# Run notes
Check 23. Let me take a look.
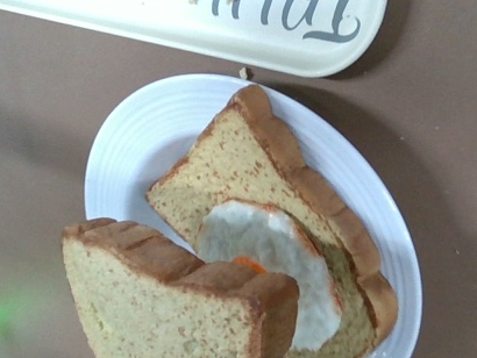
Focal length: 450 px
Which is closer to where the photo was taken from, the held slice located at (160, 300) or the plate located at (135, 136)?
The held slice.
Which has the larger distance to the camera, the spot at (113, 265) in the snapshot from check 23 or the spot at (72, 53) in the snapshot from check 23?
The spot at (72, 53) in the snapshot from check 23.
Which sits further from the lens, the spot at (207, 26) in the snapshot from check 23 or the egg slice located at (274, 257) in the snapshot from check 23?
The spot at (207, 26) in the snapshot from check 23.
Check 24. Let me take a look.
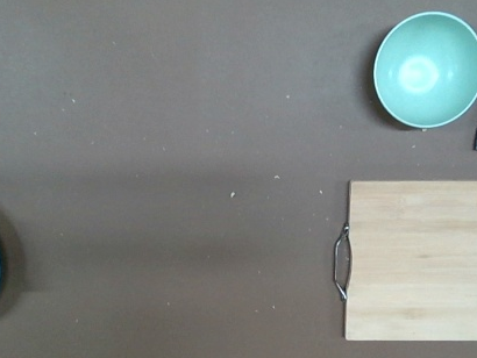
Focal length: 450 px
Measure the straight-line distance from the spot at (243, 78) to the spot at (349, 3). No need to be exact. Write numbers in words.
Sixteen centimetres.
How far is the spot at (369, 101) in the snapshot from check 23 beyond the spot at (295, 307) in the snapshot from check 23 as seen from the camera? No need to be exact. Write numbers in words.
Six centimetres.
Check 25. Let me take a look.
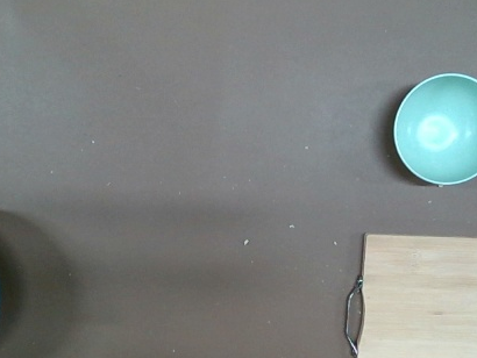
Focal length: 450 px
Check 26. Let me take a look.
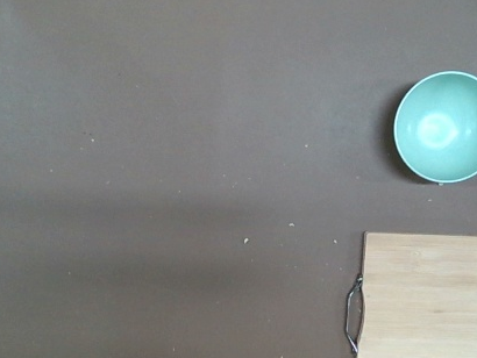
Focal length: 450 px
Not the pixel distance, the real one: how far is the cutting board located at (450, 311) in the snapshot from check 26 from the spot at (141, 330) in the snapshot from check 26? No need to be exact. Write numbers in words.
Forty-four centimetres.
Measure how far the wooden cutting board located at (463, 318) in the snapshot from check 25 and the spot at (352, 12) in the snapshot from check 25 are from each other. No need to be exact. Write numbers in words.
Forty-four centimetres.
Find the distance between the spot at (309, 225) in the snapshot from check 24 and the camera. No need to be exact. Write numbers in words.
Sixty-three centimetres.
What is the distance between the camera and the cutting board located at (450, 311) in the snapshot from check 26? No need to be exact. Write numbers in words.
Fifty-eight centimetres.
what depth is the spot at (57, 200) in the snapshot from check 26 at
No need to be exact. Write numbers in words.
Sixty-four centimetres.
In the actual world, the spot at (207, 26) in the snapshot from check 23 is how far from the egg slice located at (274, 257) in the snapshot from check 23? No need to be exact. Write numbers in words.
Thirteen centimetres.
